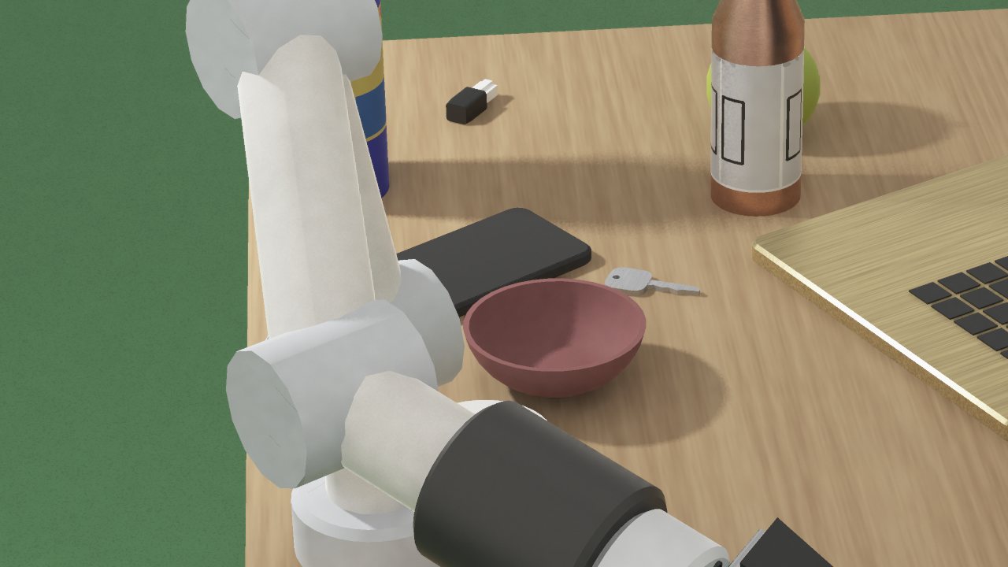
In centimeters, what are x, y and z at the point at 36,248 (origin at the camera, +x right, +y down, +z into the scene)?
(-45.2, -3.4, 311.6)

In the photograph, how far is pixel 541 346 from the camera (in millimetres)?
1668

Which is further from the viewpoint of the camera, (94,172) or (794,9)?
(94,172)

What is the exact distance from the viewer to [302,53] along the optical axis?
4.585 feet

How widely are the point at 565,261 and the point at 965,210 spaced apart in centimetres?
22.3

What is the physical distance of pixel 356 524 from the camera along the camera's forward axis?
147.4 cm

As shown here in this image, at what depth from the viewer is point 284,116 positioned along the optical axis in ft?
4.520

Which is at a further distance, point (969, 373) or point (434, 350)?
point (969, 373)

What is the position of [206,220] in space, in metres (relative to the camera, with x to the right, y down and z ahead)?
(-0.291, -0.062, 3.157)

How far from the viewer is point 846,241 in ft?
5.707

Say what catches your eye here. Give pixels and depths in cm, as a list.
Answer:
- key [642, 283]: 172.3 cm

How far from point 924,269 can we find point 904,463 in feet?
0.564

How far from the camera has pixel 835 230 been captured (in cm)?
175.1

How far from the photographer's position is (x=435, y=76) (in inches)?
76.97

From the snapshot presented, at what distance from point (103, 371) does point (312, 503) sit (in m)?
1.450

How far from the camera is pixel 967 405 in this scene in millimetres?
1603

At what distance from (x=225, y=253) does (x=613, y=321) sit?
4.838 ft

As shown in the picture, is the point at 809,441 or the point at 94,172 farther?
the point at 94,172
